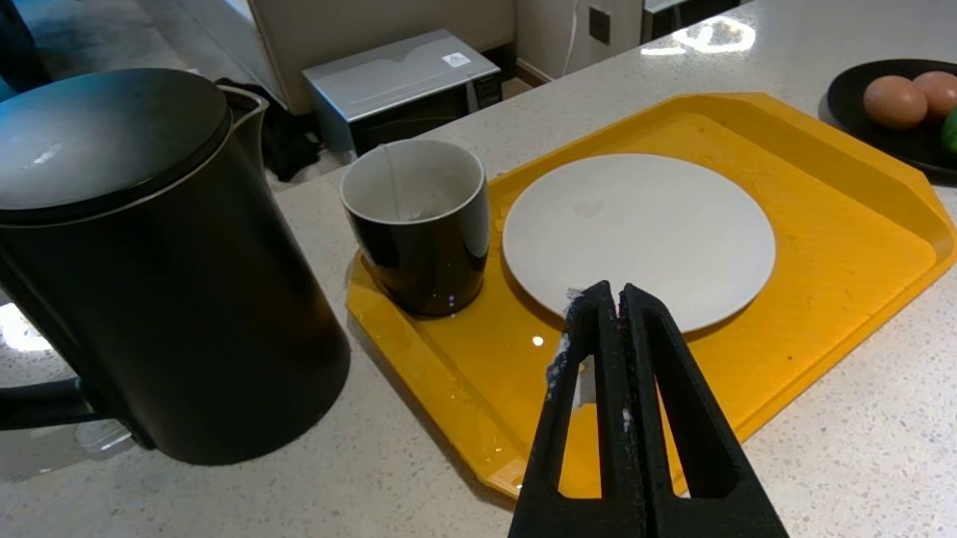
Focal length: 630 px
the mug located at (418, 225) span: 0.119m
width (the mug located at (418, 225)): 0.084m
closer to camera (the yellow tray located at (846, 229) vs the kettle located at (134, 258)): The kettle
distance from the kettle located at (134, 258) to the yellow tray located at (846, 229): 0.481m
